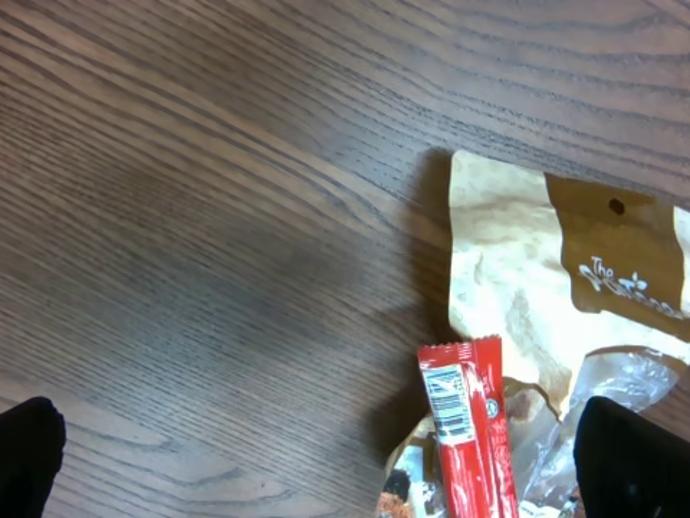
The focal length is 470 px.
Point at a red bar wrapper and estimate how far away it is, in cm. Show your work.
Pixel: (459, 366)
Edge pixels: (438, 434), (505, 427)
Size in the image = sqrt((505 - 438)^2 + (434 - 427)^2) = 67 px
Physical size: about 2.8 cm
Distance = focal length * physical size / size in the image = 470 * 2.8 / 67 = 19.6 cm
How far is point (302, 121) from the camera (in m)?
0.21
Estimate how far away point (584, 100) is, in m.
0.21
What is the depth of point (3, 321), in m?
0.22
